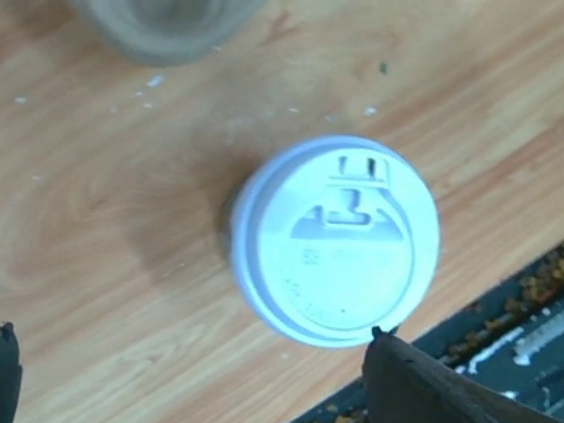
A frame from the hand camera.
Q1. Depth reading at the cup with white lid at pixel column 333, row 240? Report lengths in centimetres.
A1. 25.5 centimeters

